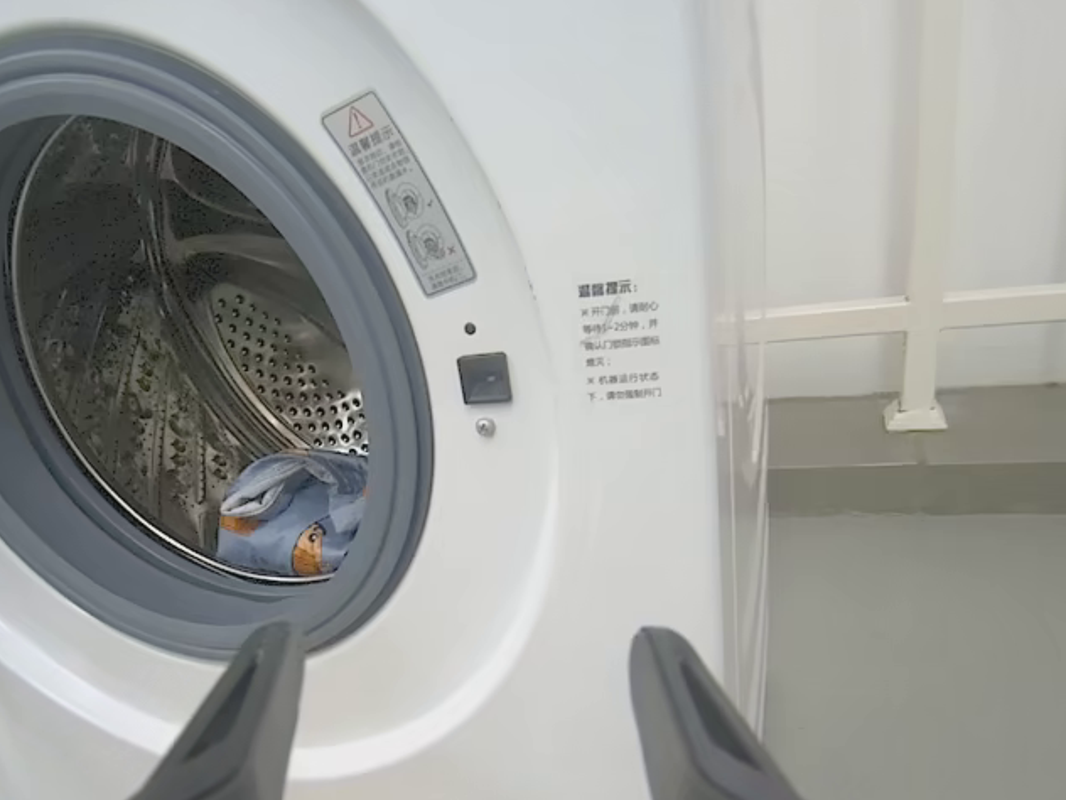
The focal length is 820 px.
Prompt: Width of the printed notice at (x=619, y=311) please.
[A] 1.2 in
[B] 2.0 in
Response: A

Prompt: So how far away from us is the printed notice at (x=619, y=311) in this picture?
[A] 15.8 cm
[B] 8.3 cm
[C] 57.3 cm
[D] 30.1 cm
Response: D

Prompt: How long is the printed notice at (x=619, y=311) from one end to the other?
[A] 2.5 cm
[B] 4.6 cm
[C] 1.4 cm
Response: B

